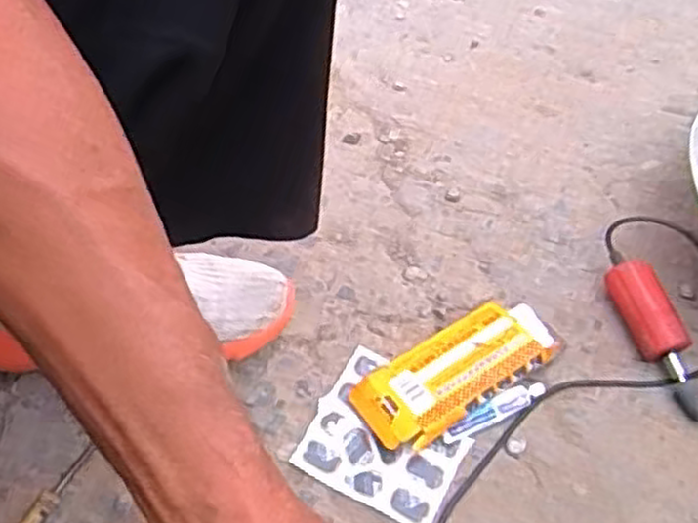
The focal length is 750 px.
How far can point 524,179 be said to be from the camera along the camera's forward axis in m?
0.816

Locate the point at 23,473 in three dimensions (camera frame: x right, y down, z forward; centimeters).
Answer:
(-26.3, 17.2, 60.0)

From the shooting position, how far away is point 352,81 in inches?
34.50

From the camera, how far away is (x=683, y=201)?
811 millimetres

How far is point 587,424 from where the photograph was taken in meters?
0.660

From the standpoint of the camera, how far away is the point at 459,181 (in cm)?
80.6

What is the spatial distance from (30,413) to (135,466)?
1.361 ft

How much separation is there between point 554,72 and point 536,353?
414 millimetres

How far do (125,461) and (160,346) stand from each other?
4.4cm

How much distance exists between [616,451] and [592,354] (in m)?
0.092

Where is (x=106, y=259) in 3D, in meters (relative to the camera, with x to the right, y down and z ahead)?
(-0.085, -0.001, 0.261)

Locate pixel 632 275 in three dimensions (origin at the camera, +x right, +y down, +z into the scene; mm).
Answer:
(263, 13, 705)

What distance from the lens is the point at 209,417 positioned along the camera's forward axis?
0.868 feet

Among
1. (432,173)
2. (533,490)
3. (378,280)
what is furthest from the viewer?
(432,173)

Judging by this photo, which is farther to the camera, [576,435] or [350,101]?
[350,101]

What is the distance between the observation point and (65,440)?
0.616 metres

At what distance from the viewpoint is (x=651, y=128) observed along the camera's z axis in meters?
0.876

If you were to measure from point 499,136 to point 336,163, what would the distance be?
7.54 inches

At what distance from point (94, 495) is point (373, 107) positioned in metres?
0.505

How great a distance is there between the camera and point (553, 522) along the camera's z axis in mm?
612

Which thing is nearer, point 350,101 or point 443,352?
point 443,352

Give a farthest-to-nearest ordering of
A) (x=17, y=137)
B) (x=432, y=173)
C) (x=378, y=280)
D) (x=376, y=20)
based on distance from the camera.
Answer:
(x=376, y=20) > (x=432, y=173) > (x=378, y=280) > (x=17, y=137)
